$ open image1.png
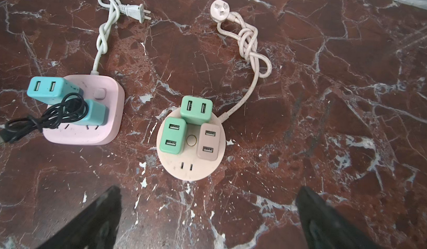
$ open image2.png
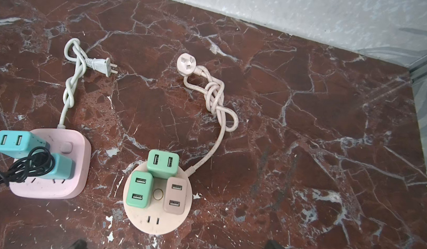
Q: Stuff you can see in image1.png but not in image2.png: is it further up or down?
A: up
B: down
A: B: down
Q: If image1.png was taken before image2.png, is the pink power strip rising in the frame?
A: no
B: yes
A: A: no
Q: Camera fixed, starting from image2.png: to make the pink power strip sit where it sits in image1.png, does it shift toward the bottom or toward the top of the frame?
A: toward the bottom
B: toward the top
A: B: toward the top
